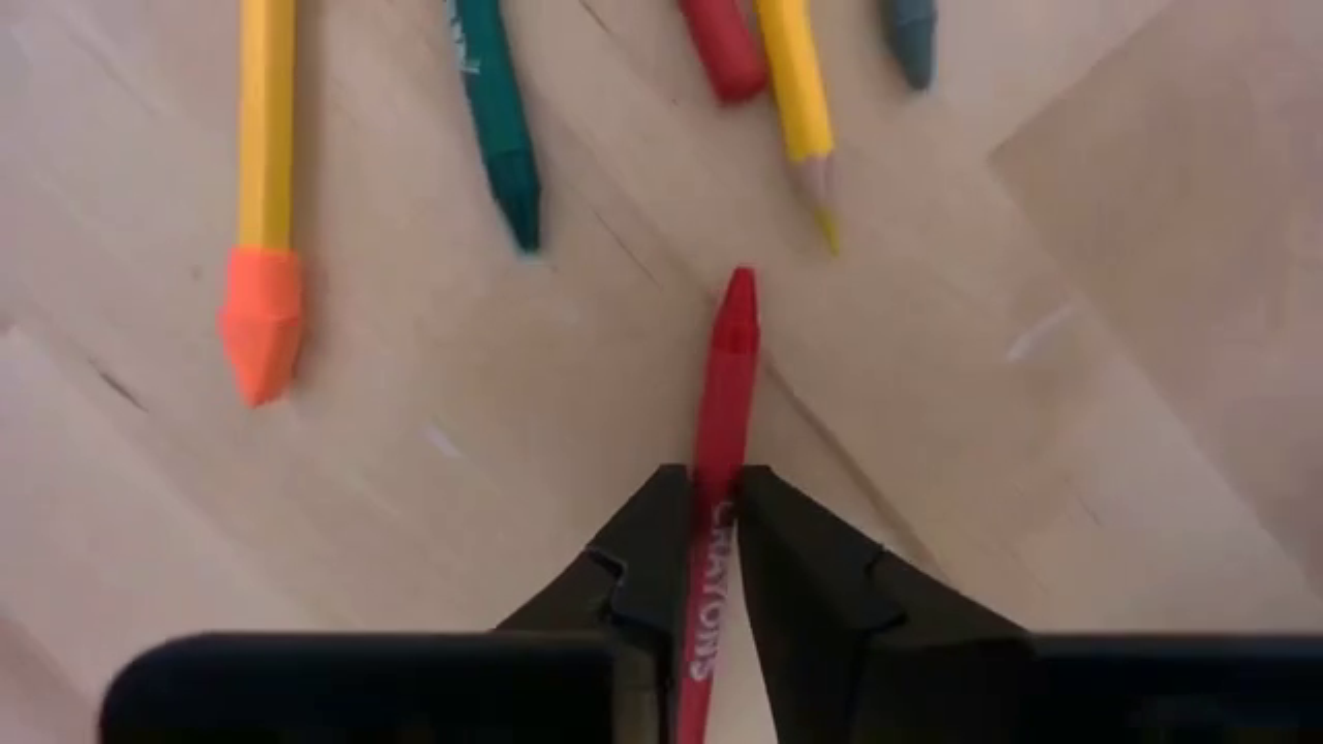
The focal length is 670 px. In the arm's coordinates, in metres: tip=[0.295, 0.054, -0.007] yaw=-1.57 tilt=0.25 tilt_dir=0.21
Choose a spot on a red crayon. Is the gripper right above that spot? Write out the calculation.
Red crayon: at (720, 445)
Where the gripper would land: (721, 485)
Offset right in the picture ≈ -0.001 m
Offset up in the picture ≈ 0.008 m
Picture right, in the arm's axes = (cos(yaw), sin(yaw)) = (cos(-1.57), sin(-1.57)) = (0.001, -1.000)
Picture up, in the arm's axes = (-sin(yaw), cos(yaw)) = (1.000, 0.001)
Move = offset right · picture right + offset up · picture up = -0.001 · (0.001, -1.000) + 0.008 · (1.000, 0.001) = (0.008, 0.001) m
Goal = tip + move = (0.295, 0.054) + (0.008, 0.001) = (0.303, 0.055) m
Length of the move = √(0.008² + 0.001²) = 0.008 m
Lined up (within 0.02 m)? 0.008 < 0.02, so yes
